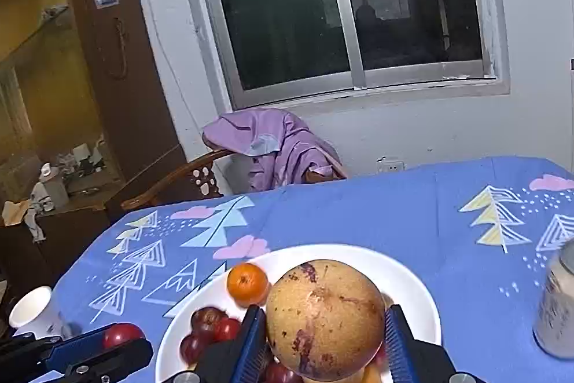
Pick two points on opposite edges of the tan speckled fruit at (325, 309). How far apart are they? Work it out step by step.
Real size ≈ 4.3 cm
Edge pixels: (325, 259), (325, 380)
Size in the image = 380 − 259 = 121 px
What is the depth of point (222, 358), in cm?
9.1
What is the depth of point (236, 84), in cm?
144.5
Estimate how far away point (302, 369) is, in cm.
11.2
